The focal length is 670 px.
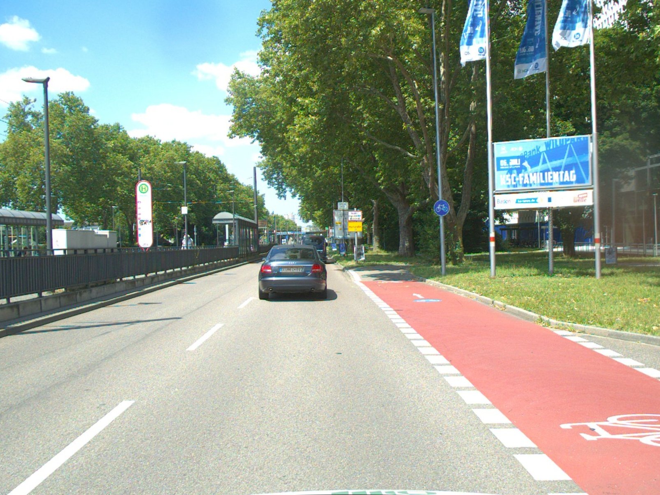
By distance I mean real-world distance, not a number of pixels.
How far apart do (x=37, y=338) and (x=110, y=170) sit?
73150 mm

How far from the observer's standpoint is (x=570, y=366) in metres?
8.12

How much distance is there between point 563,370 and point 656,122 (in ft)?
140

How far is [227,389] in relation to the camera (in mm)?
6913

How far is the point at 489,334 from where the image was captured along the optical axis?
10.8m

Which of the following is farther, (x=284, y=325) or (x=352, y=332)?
(x=284, y=325)

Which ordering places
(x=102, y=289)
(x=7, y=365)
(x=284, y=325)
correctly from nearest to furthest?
(x=7, y=365), (x=284, y=325), (x=102, y=289)

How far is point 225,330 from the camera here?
38.0ft

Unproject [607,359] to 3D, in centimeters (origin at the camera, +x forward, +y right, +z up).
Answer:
(855, 360, -139)

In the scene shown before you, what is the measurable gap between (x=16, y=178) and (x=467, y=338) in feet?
241

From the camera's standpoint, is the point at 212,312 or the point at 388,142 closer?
the point at 212,312

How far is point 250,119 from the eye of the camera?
1944 inches

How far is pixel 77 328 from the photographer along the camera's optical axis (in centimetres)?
1201

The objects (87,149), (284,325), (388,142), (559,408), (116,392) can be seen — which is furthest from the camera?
(87,149)

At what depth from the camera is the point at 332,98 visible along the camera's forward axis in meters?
30.7

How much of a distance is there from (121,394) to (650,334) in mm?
7733

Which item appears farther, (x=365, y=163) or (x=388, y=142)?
(x=365, y=163)

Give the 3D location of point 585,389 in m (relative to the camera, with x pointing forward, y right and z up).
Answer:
(6.83, 2.65, -1.40)

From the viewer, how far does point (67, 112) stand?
3103 inches

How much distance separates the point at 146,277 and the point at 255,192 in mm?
46973

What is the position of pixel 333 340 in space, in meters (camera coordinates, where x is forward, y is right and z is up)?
(10.25, 0.05, -1.36)

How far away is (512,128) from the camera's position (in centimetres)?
3268

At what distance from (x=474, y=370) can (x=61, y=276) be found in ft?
34.8
